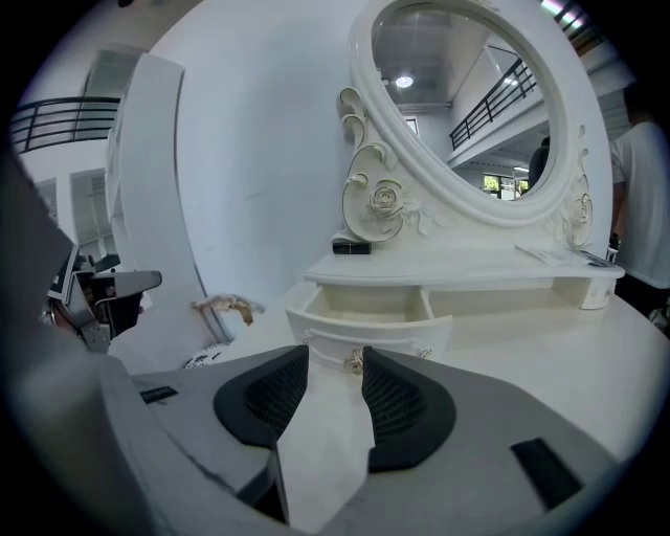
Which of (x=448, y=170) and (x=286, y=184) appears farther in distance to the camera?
(x=286, y=184)

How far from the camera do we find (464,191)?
0.688 ft

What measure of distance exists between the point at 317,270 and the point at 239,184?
386 millimetres

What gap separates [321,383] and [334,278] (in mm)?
133

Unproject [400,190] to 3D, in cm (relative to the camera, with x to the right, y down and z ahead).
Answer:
(11.3, -13.4, 24.7)

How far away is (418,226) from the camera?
0.877 ft

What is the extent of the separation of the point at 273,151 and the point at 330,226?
0.804 feet

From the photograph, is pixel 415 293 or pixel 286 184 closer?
pixel 415 293

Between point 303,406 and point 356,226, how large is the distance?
0.960 feet

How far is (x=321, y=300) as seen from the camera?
23.0 centimetres

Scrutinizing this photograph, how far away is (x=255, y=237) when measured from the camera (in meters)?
0.431

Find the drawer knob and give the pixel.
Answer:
(356, 361)

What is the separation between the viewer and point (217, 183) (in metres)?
0.407

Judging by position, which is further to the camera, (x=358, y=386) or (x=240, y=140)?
(x=240, y=140)

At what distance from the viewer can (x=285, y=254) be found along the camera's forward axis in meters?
0.421

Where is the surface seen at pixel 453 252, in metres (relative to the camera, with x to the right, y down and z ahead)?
(0.212, -0.026, 0.245)

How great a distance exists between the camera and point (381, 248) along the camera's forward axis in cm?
30.1

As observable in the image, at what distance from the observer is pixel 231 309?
54.5 centimetres
